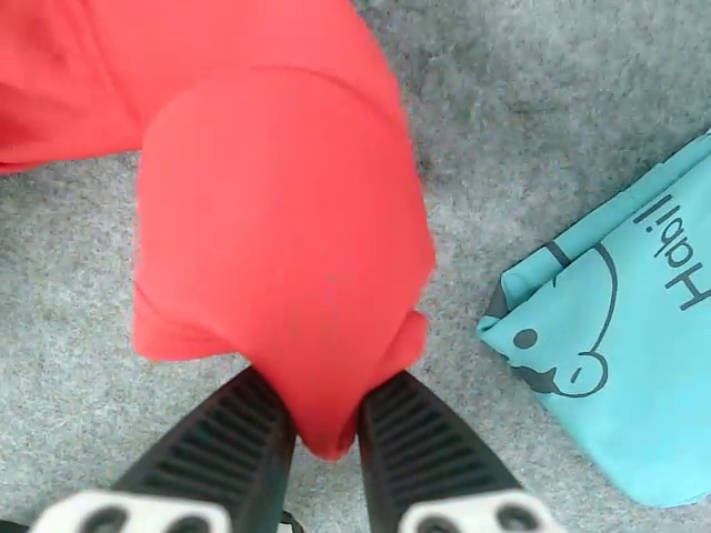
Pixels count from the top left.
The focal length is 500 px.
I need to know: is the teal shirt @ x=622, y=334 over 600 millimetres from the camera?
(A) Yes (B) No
B
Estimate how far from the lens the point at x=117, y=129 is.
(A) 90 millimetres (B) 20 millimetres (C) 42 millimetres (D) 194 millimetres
D
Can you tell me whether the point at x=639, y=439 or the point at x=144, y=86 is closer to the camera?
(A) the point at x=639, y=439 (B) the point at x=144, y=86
B
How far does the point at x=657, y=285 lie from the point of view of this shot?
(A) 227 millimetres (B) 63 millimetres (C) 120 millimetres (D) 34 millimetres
A
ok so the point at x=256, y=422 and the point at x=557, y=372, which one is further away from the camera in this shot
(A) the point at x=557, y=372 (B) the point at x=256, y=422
A
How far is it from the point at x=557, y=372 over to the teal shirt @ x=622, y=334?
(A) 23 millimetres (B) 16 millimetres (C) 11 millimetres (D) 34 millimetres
D
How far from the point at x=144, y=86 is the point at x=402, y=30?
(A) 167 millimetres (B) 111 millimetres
B
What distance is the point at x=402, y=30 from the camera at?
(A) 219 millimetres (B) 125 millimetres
A
